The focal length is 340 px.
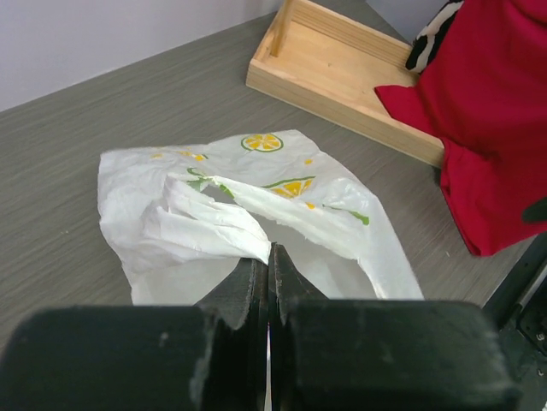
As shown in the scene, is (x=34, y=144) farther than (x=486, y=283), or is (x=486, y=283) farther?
(x=486, y=283)

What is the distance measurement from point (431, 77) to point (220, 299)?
0.732 m

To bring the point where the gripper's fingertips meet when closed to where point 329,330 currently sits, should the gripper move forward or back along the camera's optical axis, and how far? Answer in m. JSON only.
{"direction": "back", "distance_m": 0.117}

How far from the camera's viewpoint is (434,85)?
66.0cm

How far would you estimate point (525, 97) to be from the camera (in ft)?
1.693

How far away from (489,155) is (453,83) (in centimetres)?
14.9

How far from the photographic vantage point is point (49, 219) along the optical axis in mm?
452

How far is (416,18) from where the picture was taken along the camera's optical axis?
774 mm

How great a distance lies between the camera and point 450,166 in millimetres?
609

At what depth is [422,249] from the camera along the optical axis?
1.859 ft

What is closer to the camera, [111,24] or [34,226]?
[34,226]

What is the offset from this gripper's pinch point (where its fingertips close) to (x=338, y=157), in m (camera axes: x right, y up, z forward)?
(0.118, 0.109, 0.457)

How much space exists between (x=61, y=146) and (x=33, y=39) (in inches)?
5.75

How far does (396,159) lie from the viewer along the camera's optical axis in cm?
63.5

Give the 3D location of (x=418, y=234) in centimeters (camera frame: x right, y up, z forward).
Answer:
(24.9, -4.6, 57.7)

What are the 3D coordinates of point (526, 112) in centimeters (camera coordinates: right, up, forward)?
(39.1, 14.7, 51.5)

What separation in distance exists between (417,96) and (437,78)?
0.170 ft

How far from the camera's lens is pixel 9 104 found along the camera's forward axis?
0.500 m

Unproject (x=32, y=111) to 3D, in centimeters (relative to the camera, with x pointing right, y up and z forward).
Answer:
(-37.1, 14.7, 50.9)

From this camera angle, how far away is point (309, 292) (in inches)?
3.49

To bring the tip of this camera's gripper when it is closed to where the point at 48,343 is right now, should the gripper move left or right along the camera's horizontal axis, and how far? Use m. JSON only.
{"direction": "left", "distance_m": 0.018}

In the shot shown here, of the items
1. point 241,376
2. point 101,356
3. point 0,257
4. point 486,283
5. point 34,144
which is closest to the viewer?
point 101,356

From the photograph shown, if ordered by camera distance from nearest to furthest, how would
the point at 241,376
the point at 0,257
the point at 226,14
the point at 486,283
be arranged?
1. the point at 241,376
2. the point at 0,257
3. the point at 486,283
4. the point at 226,14

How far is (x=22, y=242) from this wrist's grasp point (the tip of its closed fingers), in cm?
43.2

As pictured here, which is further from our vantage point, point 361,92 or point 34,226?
point 361,92

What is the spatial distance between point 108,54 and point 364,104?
471 millimetres

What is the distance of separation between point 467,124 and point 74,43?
2.178 feet
